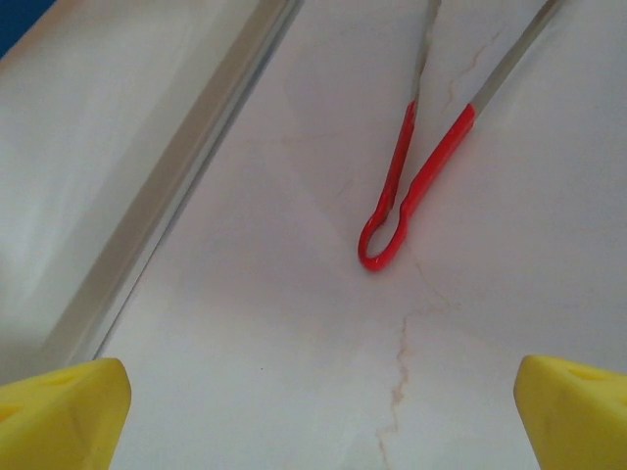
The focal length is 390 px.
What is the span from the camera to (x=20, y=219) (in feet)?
0.919

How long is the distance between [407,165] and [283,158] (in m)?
0.100

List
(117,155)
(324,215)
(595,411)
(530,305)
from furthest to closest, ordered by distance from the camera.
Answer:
(117,155) > (324,215) > (530,305) > (595,411)

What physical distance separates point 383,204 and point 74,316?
0.893 ft

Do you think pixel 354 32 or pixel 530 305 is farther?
pixel 354 32

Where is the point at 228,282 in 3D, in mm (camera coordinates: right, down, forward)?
(-59, 33, 268)

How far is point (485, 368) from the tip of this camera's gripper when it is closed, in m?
0.133

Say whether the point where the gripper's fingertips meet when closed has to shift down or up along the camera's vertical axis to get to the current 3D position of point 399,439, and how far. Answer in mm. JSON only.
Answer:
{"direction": "down", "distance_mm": 66}

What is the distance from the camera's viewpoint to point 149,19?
0.350m

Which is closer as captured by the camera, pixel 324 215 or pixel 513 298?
pixel 513 298

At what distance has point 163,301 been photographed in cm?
27.9

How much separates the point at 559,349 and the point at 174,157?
1.121ft

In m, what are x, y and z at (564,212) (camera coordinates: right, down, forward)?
(0.143, -0.012, 0.217)

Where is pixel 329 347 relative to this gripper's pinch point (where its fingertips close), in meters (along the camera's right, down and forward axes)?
(0.007, 0.030, 0.129)

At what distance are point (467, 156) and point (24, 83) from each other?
12.32 inches

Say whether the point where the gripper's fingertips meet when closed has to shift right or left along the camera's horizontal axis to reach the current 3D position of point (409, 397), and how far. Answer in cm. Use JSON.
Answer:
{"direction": "right", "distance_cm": 4.7}

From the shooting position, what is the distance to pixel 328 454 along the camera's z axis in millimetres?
195

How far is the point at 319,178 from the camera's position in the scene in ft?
0.944

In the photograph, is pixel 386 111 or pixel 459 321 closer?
pixel 459 321

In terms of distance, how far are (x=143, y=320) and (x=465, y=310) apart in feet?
0.712

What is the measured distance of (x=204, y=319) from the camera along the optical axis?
0.260 m

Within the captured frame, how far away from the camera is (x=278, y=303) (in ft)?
0.813

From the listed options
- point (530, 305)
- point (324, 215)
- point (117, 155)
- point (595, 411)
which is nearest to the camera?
point (595, 411)

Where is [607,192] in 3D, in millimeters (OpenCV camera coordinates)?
(166, -24, 215)

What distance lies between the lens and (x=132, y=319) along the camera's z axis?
0.280 metres

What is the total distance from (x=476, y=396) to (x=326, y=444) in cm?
7.9

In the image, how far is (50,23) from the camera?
27.9 cm
